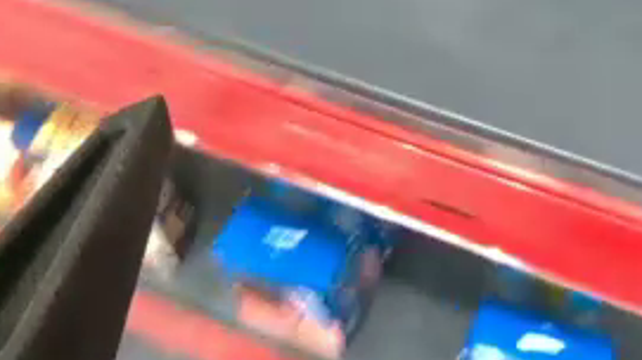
Of the spot at pixel [631, 209] and the spot at pixel [375, 233], which one is farther from the camera? Answer in a sentence. Answer: The spot at pixel [375, 233] sits farther back.
Of the spot at pixel [138, 193] and the spot at pixel [593, 221], which one is farther from the camera? Answer in a sentence. Answer: The spot at pixel [593, 221] sits farther back.
Of the spot at pixel [129, 216] and the spot at pixel [633, 195], which one is farther from the camera? Answer in a sentence. Answer: The spot at pixel [633, 195] sits farther back.
What is the depth value of the spot at pixel [69, 27]? Answer in cm. Answer in a sentence. Answer: It's about 33.8 centimeters away.
